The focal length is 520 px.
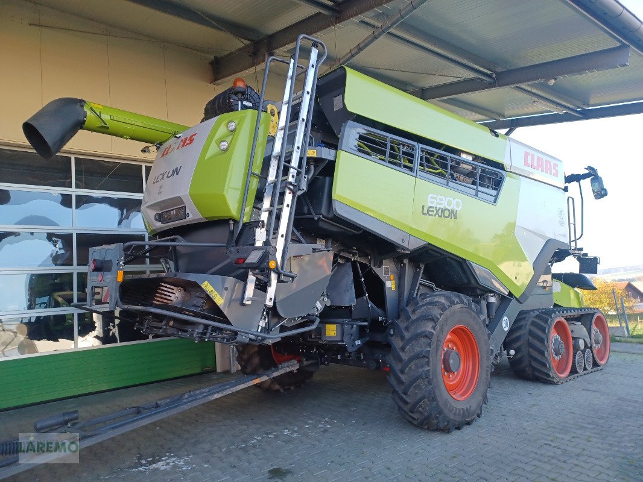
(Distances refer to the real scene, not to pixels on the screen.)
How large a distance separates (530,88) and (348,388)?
6.41 metres

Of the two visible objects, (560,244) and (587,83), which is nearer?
(560,244)

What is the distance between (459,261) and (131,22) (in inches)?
212

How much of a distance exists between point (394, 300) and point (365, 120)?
5.96 feet

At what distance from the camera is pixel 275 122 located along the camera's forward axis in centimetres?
439

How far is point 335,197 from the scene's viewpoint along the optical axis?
4297 mm

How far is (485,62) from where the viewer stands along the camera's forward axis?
8.45 metres

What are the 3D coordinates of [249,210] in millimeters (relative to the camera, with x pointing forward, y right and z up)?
(4230, -586, 248)

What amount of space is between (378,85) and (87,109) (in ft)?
9.55

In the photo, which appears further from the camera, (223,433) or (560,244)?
(560,244)

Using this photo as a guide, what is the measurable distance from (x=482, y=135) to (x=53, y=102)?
4.49m

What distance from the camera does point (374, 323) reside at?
5410mm

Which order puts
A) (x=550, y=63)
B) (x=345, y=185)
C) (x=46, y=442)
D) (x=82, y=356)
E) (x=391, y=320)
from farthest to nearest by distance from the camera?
(x=550, y=63) → (x=82, y=356) → (x=391, y=320) → (x=345, y=185) → (x=46, y=442)

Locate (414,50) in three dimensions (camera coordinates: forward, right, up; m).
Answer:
(8.48, 1.51, 3.10)

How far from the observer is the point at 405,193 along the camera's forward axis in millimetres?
4777

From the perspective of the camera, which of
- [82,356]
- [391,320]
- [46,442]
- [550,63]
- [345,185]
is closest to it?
[46,442]

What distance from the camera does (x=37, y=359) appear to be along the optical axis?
638 centimetres

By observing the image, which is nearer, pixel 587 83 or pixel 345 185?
pixel 345 185

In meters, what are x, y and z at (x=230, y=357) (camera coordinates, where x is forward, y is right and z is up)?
(7.91, -1.39, -1.78)

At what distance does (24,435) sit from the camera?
3.59 metres

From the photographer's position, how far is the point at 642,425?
486 centimetres

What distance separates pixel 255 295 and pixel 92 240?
4.08 metres

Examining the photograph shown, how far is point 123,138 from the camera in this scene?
5688mm
